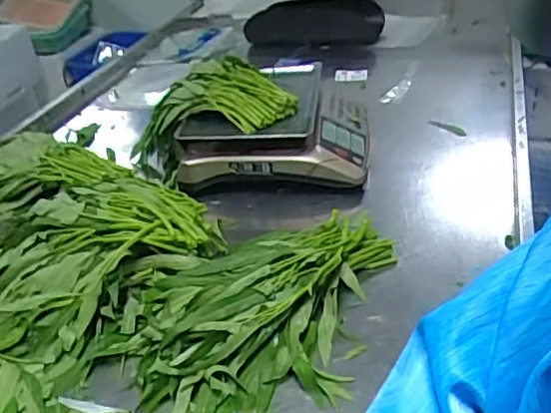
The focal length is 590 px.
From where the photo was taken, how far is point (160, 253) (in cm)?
83.1

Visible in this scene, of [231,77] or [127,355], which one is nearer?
[127,355]

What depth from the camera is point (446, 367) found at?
0.327 meters

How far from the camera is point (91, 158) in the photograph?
1079mm

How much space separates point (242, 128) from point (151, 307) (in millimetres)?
373

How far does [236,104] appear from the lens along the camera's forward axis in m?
1.065

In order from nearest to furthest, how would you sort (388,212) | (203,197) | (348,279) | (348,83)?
(348,279), (388,212), (203,197), (348,83)

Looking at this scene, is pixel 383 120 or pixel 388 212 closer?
pixel 388 212

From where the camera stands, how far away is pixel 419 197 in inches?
42.53

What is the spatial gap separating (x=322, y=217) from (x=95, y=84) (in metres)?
0.651

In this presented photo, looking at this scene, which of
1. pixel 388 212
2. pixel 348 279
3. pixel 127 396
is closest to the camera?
pixel 127 396

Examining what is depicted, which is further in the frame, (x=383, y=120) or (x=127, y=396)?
(x=383, y=120)

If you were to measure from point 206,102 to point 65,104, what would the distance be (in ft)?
1.374

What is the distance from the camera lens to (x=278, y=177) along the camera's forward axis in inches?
41.48

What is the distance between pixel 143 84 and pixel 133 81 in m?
0.030

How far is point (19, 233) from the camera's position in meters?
0.861

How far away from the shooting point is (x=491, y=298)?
13.12 inches

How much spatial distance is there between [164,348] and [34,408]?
20.0cm

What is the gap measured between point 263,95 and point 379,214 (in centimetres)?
30.8

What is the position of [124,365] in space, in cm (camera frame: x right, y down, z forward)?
(-19.5, 20.6, 75.9)

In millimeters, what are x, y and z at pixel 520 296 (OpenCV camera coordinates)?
(127, 47, 306)

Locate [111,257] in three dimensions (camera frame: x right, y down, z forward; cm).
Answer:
(-22.6, 7.1, 80.9)

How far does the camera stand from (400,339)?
2.541 feet
